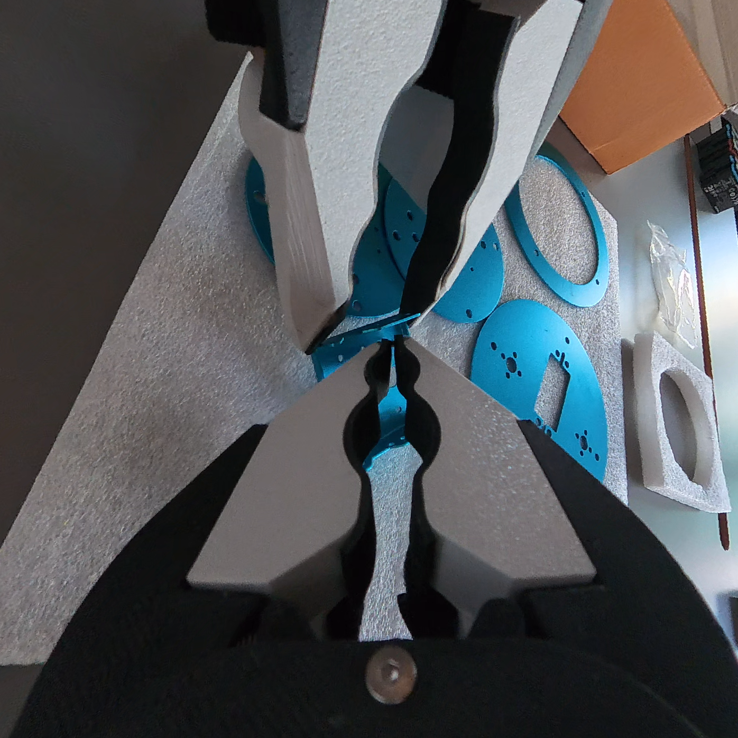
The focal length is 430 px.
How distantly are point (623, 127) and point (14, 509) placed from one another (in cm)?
41.1

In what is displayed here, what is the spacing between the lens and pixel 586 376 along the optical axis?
0.820 feet

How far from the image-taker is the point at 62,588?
0.10 metres

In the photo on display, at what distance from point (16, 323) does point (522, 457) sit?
0.406ft

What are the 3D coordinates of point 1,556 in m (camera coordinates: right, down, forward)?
(-0.078, 0.041, 0.097)

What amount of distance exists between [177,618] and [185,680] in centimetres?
1.2

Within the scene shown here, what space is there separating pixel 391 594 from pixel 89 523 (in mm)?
95

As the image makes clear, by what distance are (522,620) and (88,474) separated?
0.10 metres

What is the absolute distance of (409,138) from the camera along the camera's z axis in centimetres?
14.4

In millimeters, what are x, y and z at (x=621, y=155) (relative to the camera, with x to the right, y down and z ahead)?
(208, -173, 337)

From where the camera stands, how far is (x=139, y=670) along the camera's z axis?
0.06m

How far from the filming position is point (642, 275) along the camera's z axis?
35.1 centimetres

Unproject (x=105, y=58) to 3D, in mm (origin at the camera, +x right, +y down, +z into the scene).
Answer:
(-80, -95, 140)

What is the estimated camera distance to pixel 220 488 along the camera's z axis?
0.08 metres

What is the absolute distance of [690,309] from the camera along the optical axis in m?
0.37

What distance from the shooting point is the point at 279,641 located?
54mm

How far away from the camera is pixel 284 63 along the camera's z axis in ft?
0.25
